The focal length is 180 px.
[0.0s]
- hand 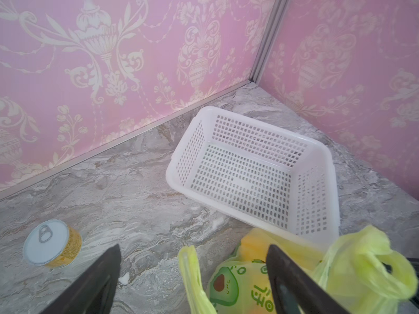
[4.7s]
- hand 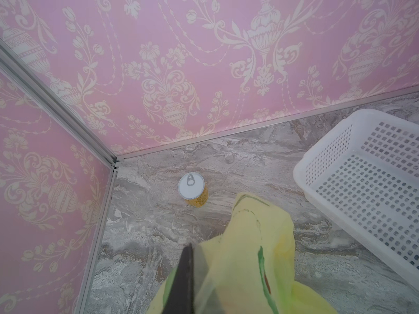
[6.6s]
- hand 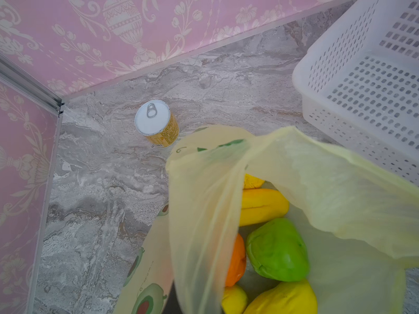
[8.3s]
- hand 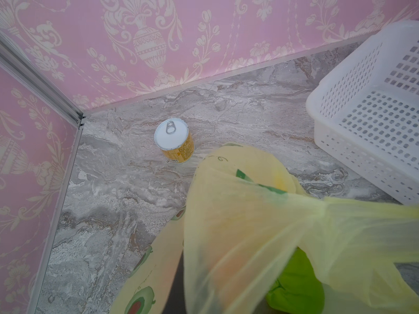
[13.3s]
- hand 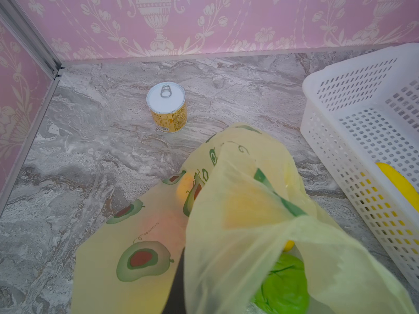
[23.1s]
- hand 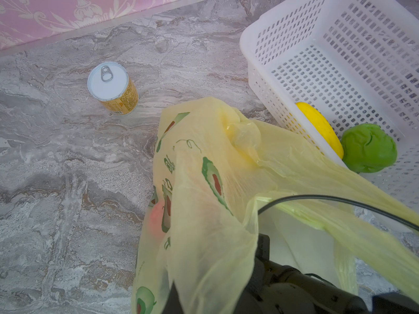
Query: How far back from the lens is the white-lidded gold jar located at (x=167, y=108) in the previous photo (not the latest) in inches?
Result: Approximately 12.6 in
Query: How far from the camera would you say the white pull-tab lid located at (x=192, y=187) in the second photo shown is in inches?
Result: Approximately 18.6 in
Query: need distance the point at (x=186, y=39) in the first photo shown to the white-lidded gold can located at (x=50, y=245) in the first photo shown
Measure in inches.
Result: Approximately 21.5 in
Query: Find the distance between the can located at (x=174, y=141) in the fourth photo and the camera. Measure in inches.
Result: Approximately 13.9 in
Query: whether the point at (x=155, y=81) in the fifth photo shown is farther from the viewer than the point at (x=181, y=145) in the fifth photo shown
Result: Yes
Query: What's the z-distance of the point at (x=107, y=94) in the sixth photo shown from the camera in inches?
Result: Approximately 11.9 in
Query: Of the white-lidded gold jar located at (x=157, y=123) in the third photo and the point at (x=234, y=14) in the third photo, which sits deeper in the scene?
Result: The point at (x=234, y=14) in the third photo
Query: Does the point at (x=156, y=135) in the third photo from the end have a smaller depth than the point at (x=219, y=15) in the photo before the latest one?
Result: Yes
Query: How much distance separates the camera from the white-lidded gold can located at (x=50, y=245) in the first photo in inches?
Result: Approximately 11.9 in
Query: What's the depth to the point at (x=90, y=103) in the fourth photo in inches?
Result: Approximately 21.2 in
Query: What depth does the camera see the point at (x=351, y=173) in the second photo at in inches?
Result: Approximately 18.8 in
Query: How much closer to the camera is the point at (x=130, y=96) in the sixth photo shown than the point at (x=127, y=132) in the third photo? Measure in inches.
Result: 3.0 in
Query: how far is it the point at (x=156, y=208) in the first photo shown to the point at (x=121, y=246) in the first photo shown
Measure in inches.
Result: Approximately 4.1 in
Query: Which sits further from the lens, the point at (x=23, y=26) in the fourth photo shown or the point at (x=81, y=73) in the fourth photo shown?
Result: The point at (x=81, y=73) in the fourth photo shown
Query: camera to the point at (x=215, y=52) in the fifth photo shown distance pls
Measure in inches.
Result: Approximately 19.9 in
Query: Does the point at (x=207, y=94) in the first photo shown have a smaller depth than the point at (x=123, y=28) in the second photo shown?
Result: No
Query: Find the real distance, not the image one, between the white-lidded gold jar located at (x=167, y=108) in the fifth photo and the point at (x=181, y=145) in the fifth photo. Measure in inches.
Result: Approximately 2.9 in
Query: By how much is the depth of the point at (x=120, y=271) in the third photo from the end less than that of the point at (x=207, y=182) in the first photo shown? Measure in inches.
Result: 6.6 in
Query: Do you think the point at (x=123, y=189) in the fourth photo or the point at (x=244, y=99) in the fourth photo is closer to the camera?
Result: The point at (x=123, y=189) in the fourth photo
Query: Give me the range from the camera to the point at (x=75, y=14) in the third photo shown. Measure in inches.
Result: Approximately 13.7 in
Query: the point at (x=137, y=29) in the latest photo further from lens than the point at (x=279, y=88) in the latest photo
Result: Yes
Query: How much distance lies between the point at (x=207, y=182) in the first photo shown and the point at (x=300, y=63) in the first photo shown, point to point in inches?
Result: Approximately 21.7 in
